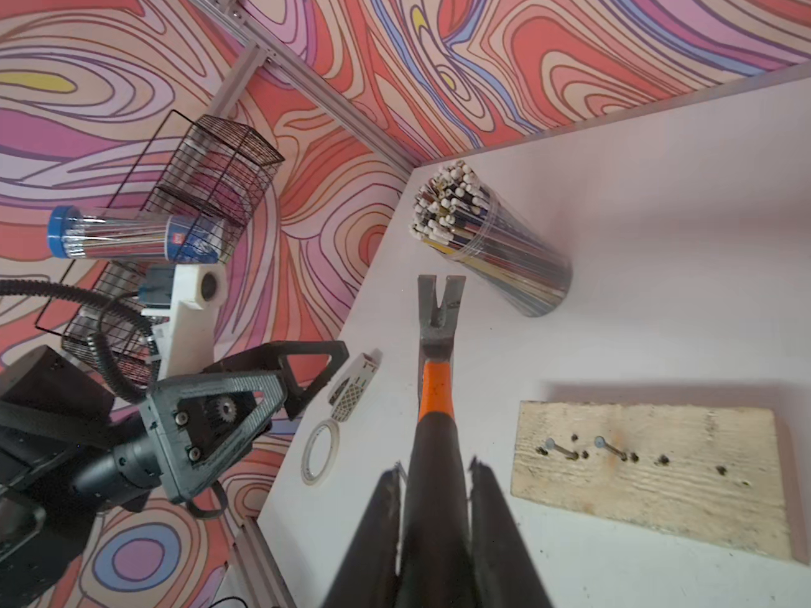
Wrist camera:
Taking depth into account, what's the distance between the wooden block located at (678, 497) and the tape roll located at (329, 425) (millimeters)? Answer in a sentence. The actual distance between the wooden block located at (678, 497) and the tape roll located at (329, 425) is close to 547 millimeters.
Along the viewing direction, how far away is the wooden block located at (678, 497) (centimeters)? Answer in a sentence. The camera is separated from the wooden block located at (678, 497) by 29.0 centimeters.
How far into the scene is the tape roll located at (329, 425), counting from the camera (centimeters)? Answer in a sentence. Along the camera's viewing axis, the tape roll located at (329, 425) is 69.6 centimeters out.
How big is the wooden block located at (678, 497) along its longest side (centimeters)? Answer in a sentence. The object referred to as the wooden block located at (678, 497) is roughly 19.8 centimeters long.
